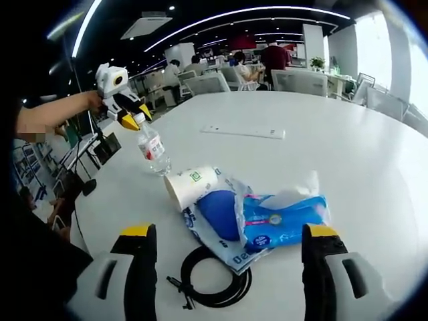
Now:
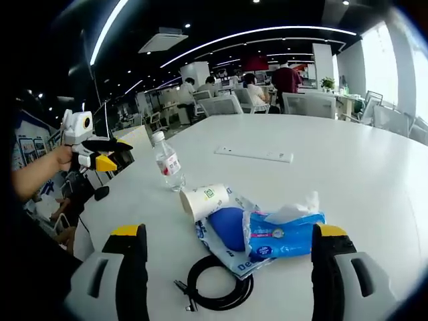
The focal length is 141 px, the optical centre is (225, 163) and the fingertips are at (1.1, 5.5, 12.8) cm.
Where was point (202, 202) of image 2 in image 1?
[188, 187]
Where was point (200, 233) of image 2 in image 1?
[189, 221]
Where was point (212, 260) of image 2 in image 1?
[204, 252]
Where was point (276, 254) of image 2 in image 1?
[275, 244]
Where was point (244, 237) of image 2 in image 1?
[238, 225]
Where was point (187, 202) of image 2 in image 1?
[172, 189]
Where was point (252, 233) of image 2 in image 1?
[246, 221]
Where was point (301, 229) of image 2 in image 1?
[301, 213]
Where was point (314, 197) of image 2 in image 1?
[313, 177]
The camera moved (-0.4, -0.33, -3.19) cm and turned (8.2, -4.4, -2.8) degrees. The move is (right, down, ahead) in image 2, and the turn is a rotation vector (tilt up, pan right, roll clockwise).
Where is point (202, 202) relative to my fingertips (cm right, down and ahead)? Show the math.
Match in image 1: (188, 187)
Lens distortion: small
Without the rotation = (188, 187) rotated by (-8.2, 4.4, 2.8) degrees = (197, 206)
Shift in x = 197 - 202 = -5 px, too small to triangulate
Depth ≈ 25.0 cm
Right of the camera ≈ -4.3 cm
Down from the camera ≈ 7.2 cm
Offset = (right, down, depth) - fingertips = (-4.3, 7.2, 25.0) - (1.1, 5.5, 12.8) = (-5.4, 1.7, 12.2) cm
Between the fingers? no
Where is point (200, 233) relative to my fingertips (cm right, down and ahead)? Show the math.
Match in image 1: (189, 221)
Lens distortion: too large to triangulate
Depth ≈ 24.8 cm
Right of the camera ≈ -5.0 cm
Down from the camera ≈ 13.6 cm
Offset = (right, down, depth) - fingertips = (-5.0, 13.6, 24.8) - (1.1, 5.5, 12.8) = (-6.1, 8.1, 12.0) cm
Between the fingers? no
